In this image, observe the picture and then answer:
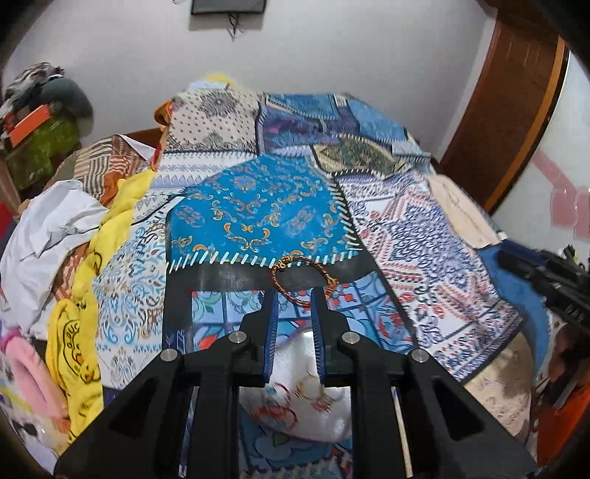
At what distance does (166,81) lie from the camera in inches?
36.81

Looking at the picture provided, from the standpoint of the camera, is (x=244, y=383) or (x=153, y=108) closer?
(x=244, y=383)

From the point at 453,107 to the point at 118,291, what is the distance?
2.492 metres

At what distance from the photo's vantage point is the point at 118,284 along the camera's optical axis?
183 millimetres

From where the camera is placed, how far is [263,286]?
208 millimetres

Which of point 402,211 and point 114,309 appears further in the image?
point 402,211

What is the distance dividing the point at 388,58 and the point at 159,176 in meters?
1.631

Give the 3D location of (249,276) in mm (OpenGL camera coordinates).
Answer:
(-44, -37, -209)

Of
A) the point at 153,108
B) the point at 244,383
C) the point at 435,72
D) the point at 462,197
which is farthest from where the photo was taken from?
the point at 435,72

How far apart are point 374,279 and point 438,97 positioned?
208.7cm

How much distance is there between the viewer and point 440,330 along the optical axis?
16.6 centimetres

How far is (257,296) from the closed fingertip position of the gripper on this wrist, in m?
0.079

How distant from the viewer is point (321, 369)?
7.1 cm

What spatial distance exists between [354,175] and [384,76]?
147.9 cm

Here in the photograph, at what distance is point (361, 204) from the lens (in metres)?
0.312

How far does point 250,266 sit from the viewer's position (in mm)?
218

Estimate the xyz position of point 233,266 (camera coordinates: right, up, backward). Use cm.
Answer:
(-5.9, -2.7, -21.0)

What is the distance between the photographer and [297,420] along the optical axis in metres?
0.118

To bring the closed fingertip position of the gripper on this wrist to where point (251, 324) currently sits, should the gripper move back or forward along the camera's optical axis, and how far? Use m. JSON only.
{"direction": "back", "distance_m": 0.042}

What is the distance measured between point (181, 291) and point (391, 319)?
19.5 centimetres

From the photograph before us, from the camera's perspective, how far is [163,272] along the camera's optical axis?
204 mm

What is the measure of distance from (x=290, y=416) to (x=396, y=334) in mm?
111

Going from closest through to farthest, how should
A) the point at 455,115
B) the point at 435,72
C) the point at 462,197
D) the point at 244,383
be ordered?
the point at 244,383 → the point at 462,197 → the point at 435,72 → the point at 455,115

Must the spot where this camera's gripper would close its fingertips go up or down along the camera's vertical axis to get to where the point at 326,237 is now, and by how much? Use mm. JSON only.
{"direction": "up", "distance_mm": 36}

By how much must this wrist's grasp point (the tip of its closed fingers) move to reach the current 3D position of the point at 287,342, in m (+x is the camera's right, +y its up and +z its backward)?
(-0.006, -0.047, -0.034)

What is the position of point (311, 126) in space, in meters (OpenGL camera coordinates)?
(0.047, 0.328, -0.610)
